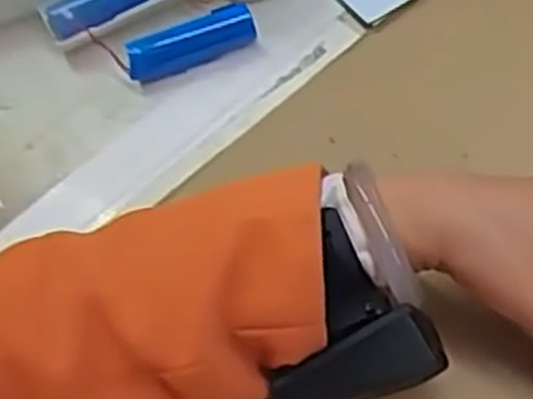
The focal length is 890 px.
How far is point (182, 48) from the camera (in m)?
0.499
